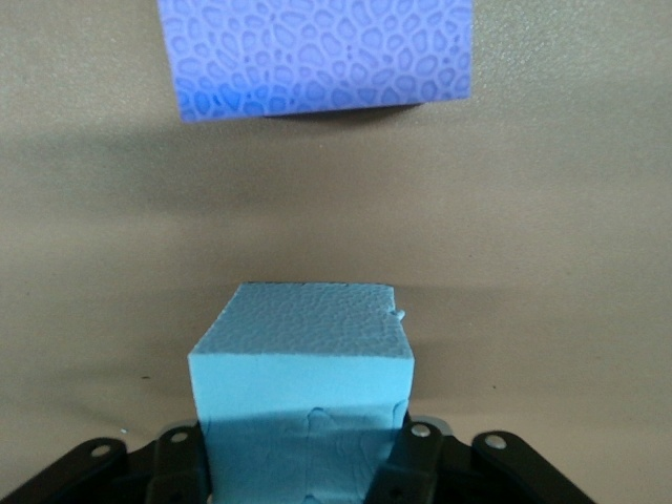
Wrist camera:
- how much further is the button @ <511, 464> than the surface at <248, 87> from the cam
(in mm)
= can't see any button
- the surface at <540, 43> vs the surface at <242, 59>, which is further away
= surface at <540, 43>
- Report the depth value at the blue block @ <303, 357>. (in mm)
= 104
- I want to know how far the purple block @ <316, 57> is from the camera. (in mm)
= 76
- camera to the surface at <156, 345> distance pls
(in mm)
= 173
